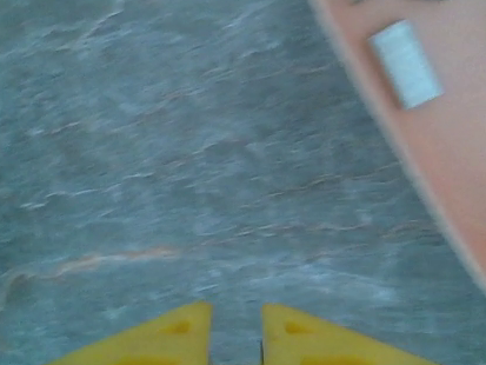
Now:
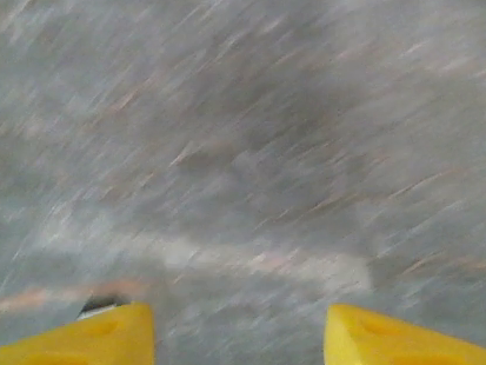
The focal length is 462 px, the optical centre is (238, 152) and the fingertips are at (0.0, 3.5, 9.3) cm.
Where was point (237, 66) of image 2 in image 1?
[248, 75]
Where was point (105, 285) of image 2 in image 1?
[146, 251]
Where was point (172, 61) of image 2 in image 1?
[199, 73]
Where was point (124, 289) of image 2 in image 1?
[162, 254]
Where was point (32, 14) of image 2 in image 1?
[96, 39]
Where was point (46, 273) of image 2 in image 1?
[100, 241]
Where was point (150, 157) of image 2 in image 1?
[182, 147]
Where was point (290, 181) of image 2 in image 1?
[289, 165]
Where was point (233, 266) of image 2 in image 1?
[248, 233]
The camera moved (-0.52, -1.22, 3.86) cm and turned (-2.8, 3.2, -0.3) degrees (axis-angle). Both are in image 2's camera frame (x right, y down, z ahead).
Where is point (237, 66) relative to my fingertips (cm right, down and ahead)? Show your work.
Match in image 1: (248, 75)
Lens distortion: small
With the camera's turn undone = (248, 75) rotated by (2.8, -3.2, 0.3) degrees = (223, 52)
Shift in x = 223 − 237 = -14 px
Pixels from centre = 223 − 238 = -15 px
Depth = (focal length × move right − pixels from centre × move ahead) ÷ shift = (462 × (-0.52) − (-15) × 3.86) ÷ (-14) = (-240.24 − (-57.9)) ÷ (-14) = -182.34 ÷ (-14) = 13.0 cm
Right of the camera = (x − centre x) × depth ÷ focal length = (237 − 238) × 13.0 ÷ 462 = 0.0 cm
Down from the camera = (y − centre y) × depth ÷ focal length = (66 − 152) × 13.0 ÷ 462 = -2.4 cm
Offset = (right, down, depth) − fingertips = (0.0, -2.4, 13.0) − (0.0, 3.5, 9.3) = (0.0, -5.9, 3.7) cm
Between the fingers? no
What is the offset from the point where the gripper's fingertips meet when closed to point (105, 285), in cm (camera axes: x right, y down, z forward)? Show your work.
Match in image 1: (146, 251)
Lens distortion: small
With the camera's turn undone = (146, 251) rotated by (2.8, -3.2, 0.3) degrees = (119, 228)
Shift in y = 228 − 285 = -57 px
Pixels from centre = 228 − 152 = 76 px
Depth = (focal length × move down − pixels from centre × move ahead) ÷ shift = (462 × (-1.22) − 76 × 3.86) ÷ (-57) = (-563.64 − 293.36) ÷ (-57) = -857 ÷ (-57) = 15.0 cm
Right of the camera = (x − centre x) × depth ÷ focal length = (105 − 238) × 15.0 ÷ 462 = -4.3 cm
Down from the camera = (y − centre y) × depth ÷ focal length = (285 − 152) × 15.0 ÷ 462 = 4.3 cm
Offset = (right, down, depth) − fingertips = (-4.3, 4.3, 15.0) − (0.0, 3.5, 9.3) = (-4.3, 0.8, 5.7) cm
Between the fingers? no
